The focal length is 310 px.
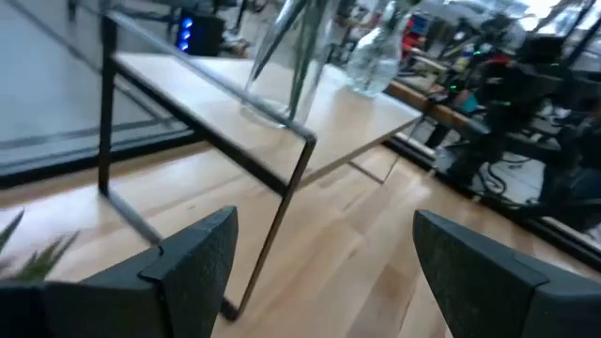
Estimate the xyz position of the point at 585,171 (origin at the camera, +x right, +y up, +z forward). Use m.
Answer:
(0.556, 0.000, 0.590)

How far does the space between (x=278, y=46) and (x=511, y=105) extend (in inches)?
22.75

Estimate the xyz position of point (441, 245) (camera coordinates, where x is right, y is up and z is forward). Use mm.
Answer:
(41, -22, 88)

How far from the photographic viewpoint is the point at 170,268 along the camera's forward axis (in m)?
0.063

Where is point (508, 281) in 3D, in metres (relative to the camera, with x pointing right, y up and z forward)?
(0.044, -0.024, 0.065)

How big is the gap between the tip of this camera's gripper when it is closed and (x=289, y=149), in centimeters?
11.9

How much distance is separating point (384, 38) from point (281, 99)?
0.259 metres

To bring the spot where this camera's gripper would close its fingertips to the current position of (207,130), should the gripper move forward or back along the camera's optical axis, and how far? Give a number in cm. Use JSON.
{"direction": "forward", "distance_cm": 10.4}

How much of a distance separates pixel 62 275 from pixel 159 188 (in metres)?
0.134

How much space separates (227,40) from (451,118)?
308.8 cm

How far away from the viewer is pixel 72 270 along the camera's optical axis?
242 mm

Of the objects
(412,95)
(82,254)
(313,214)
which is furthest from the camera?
(412,95)

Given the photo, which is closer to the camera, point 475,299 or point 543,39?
point 475,299

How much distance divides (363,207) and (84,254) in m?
0.358

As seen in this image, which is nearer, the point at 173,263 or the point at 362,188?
the point at 173,263

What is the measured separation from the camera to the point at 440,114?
164.4 centimetres

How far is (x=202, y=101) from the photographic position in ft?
0.781

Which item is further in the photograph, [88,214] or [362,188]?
[362,188]

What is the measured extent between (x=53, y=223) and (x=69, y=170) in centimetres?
7.5

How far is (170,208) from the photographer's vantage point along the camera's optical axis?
33.3cm

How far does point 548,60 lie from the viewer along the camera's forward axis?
0.525m

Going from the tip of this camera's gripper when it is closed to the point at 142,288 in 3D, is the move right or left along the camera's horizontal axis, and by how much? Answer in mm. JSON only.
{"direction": "left", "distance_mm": 39}

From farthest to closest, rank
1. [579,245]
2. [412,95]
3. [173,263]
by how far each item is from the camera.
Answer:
[412,95], [579,245], [173,263]

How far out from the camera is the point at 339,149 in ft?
0.829

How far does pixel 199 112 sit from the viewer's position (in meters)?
0.224

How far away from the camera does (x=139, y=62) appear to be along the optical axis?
257 mm

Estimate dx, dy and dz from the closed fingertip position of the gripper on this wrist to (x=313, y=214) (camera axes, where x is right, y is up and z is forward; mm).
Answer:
(4, -40, 307)
